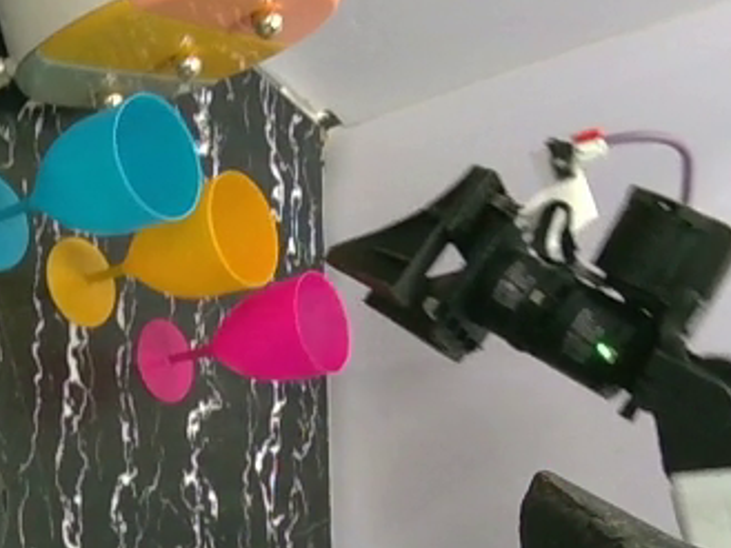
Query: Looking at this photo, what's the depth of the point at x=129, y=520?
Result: 26.5 inches.
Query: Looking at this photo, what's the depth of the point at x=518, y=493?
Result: 36.0 inches.
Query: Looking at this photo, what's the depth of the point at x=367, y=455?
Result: 39.6 inches.
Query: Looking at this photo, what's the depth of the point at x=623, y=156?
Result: 39.2 inches.
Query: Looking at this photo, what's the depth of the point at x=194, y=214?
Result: 23.5 inches.
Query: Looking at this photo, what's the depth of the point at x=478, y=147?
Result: 43.0 inches.
